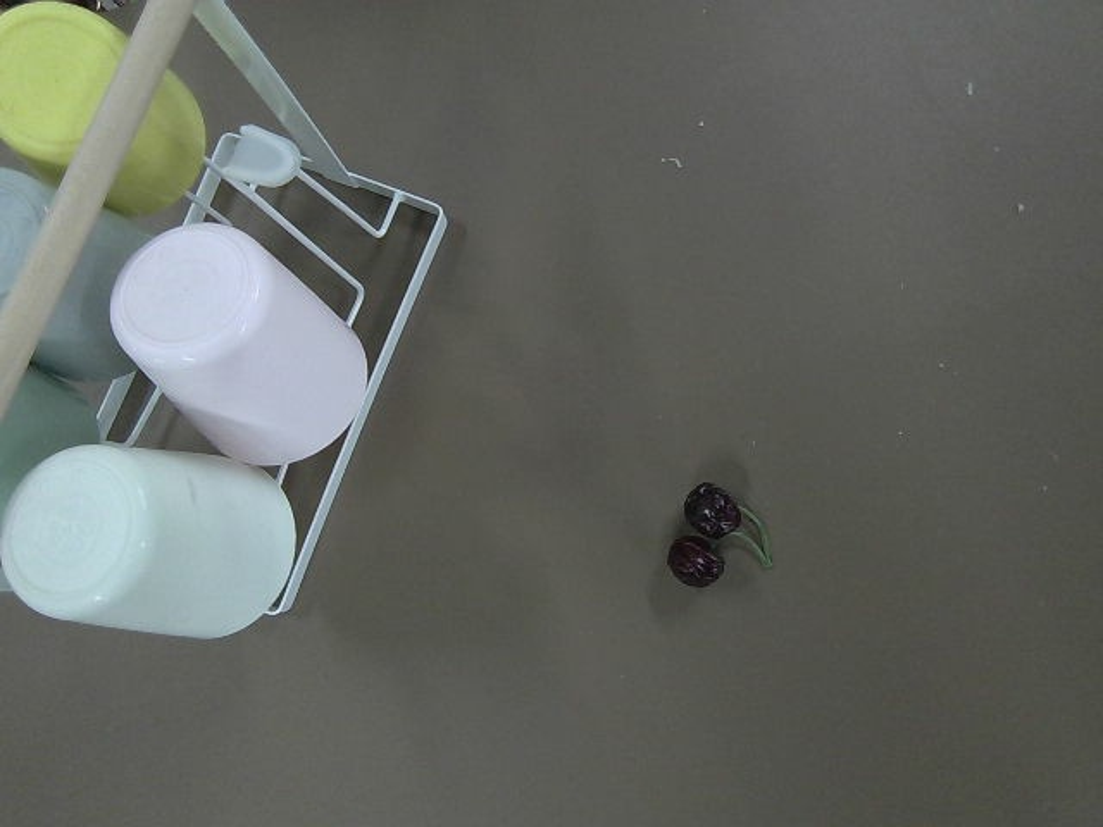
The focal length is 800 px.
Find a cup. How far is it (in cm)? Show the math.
Position in the image: (247, 352)
Endpoints: (143, 247), (334, 438)
Size in pixels = sqrt((334 - 143)^2 + (438 - 247)^2) = 270 px
Physical size: about 10.0 cm
Depth = focal length * physical size / size in pixels = 800 * 10.0 / 270 = 29.6 cm
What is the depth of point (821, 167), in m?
0.430
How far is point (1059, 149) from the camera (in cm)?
42.7
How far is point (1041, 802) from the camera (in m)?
0.379
